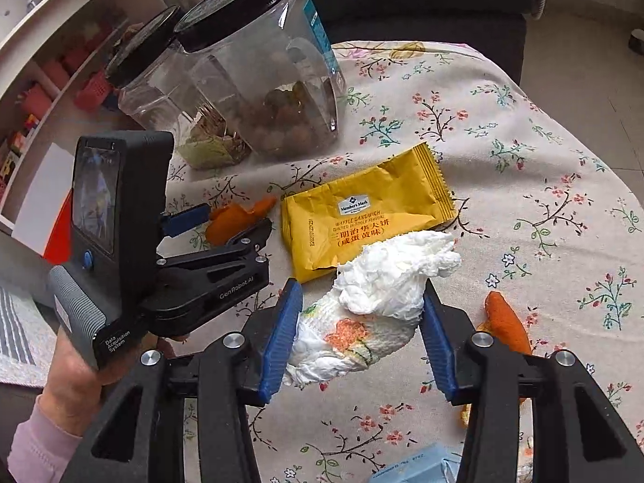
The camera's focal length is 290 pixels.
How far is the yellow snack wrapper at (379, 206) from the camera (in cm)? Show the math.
Physical span ≈ 12.4 cm
Edge pixels: (285, 244), (444, 180)
Span in pixels = √((444 - 285)² + (244 - 180)²) = 171 px
Depth = focal length · physical span / span in pixels = 290 · 12.4 / 171 = 21.0 cm
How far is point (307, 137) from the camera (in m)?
0.24
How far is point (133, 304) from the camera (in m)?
0.10
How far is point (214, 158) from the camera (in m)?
0.27
